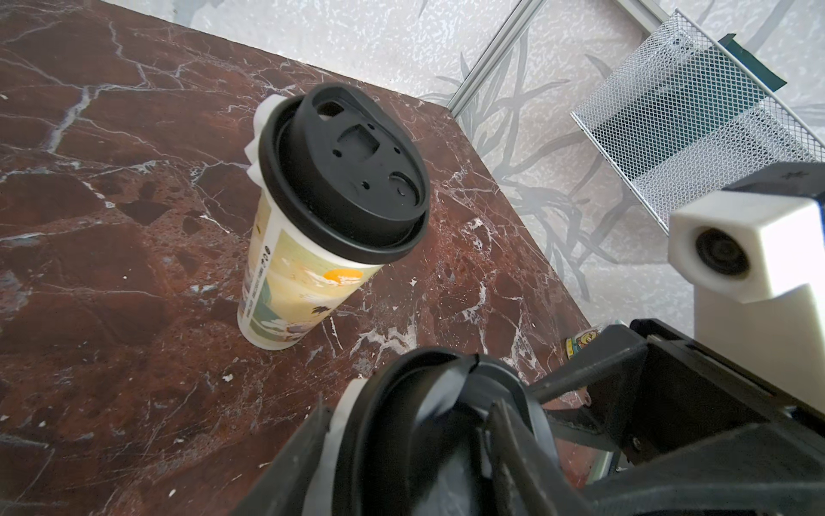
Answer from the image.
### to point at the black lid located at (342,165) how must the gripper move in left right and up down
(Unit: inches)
About 1.1 inches left and 2.6 inches up.

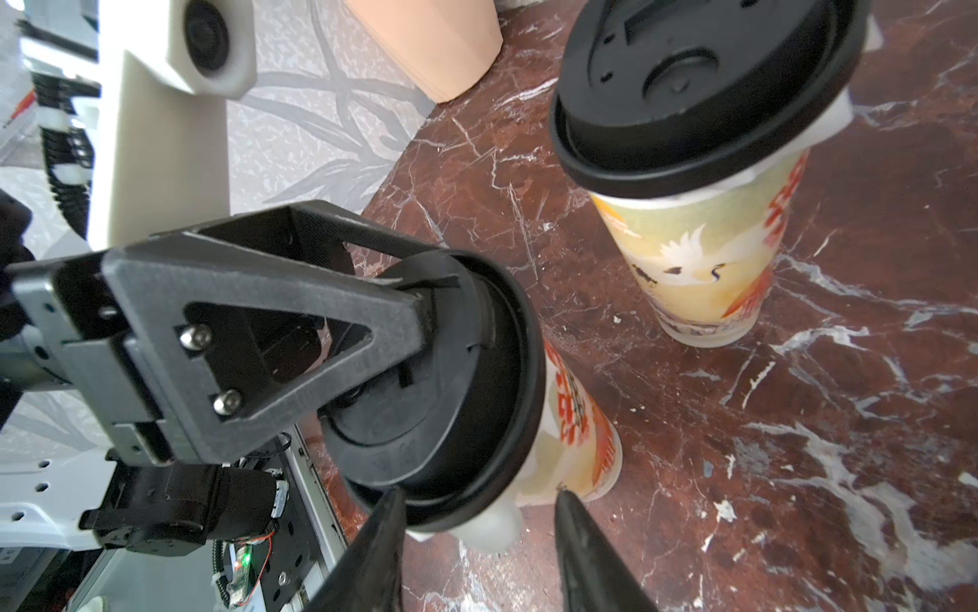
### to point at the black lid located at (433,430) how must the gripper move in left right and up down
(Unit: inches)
About 0.5 inches left and 0.7 inches up.

